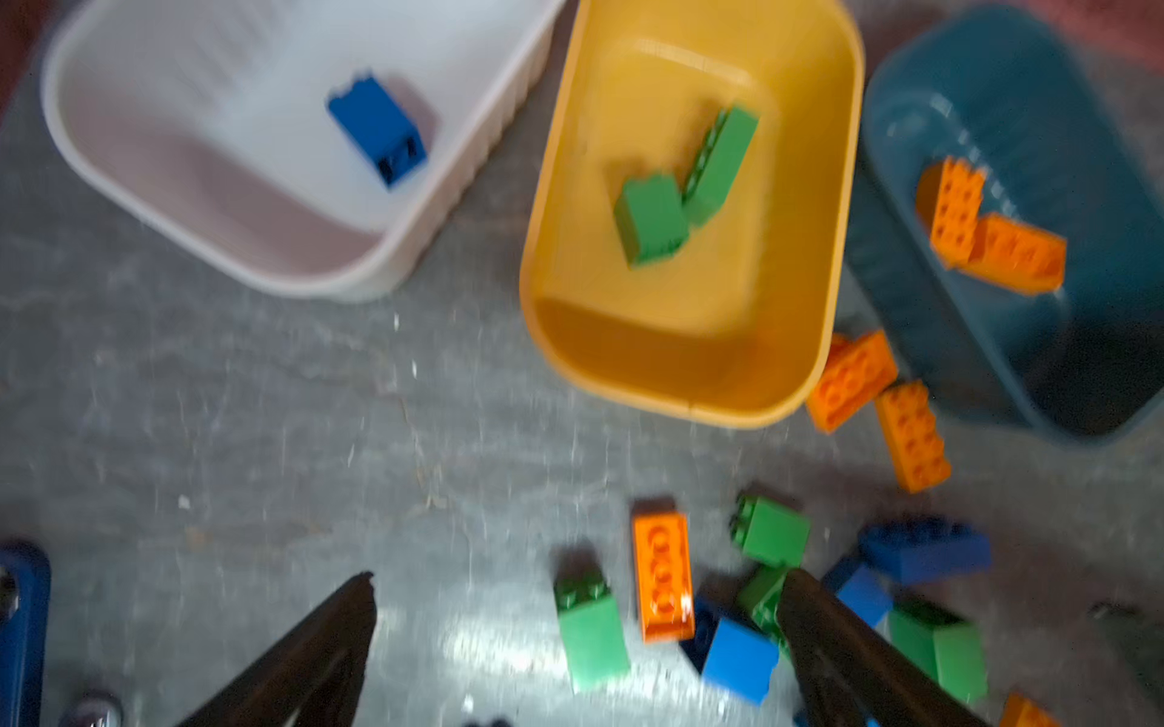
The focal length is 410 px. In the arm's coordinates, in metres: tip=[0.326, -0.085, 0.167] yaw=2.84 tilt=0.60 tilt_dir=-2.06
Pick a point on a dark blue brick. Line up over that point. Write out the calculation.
Dark blue brick: at (855, 584)
Where the gripper would land: (539, 483)
Offset right in the image ~ 0.197 m
Offset up in the image ~ -0.060 m
Image right, in the arm's axes = (cos(yaw), sin(yaw)) = (cos(2.84), sin(2.84)) = (-0.955, 0.297)
Image up, in the arm's axes = (-sin(yaw), cos(yaw)) = (-0.297, -0.955)
Move = offset right * image right + offset up * image up = 0.197 * (-0.955, 0.297) + (-0.060) * (-0.297, -0.955) = (-0.170, 0.116) m
Goal = tip + move = (0.326, -0.085) + (-0.170, 0.116) = (0.156, 0.031) m
Distance to move = sqrt((-0.170)**2 + 0.116**2) = 0.206 m
Lined up already (within 0.02 m)? 0.206 >= 0.02, so no
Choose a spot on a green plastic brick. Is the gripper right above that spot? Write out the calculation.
Green plastic brick: at (729, 137)
Where the gripper would land: (539, 483)
Offset right in the image ~ 0.112 m
Offset up in the image ~ 0.196 m
Image right, in the arm's axes = (cos(yaw), sin(yaw)) = (cos(2.84), sin(2.84)) = (-0.955, 0.297)
Image up, in the arm's axes = (-sin(yaw), cos(yaw)) = (-0.297, -0.955)
Move = offset right * image right + offset up * image up = 0.112 * (-0.955, 0.297) + 0.196 * (-0.297, -0.955) = (-0.165, -0.154) m
Goal = tip + move = (0.326, -0.085) + (-0.165, -0.154) = (0.161, -0.239) m
Distance to move = sqrt((-0.165)**2 + (-0.154)**2) = 0.226 m
Lined up (within 0.02 m)? 0.226 >= 0.02, so no
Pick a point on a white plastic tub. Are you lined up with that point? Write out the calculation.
White plastic tub: at (188, 89)
Where the gripper would land: (539, 483)
Offset right in the image ~ -0.195 m
Offset up in the image ~ 0.204 m
Image right, in the arm's axes = (cos(yaw), sin(yaw)) = (cos(2.84), sin(2.84)) = (-0.955, 0.297)
Image up, in the arm's axes = (-sin(yaw), cos(yaw)) = (-0.297, -0.955)
Move = offset right * image right + offset up * image up = -0.195 * (-0.955, 0.297) + 0.204 * (-0.297, -0.955) = (0.126, -0.253) m
Goal = tip + move = (0.326, -0.085) + (0.126, -0.253) = (0.452, -0.338) m
Distance to move = sqrt(0.126**2 + (-0.253)**2) = 0.283 m
Lined up (within 0.02 m)? 0.283 >= 0.02, so no
